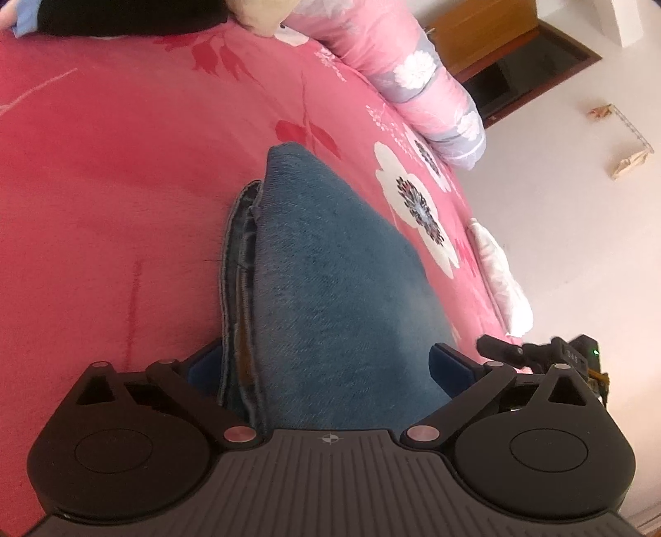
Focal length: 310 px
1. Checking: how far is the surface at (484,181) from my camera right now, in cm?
181.6
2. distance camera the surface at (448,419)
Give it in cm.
6.5
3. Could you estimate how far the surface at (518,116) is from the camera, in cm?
169.5
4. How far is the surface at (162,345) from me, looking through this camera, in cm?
12.2
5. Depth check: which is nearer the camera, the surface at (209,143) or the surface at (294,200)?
surface at (294,200)
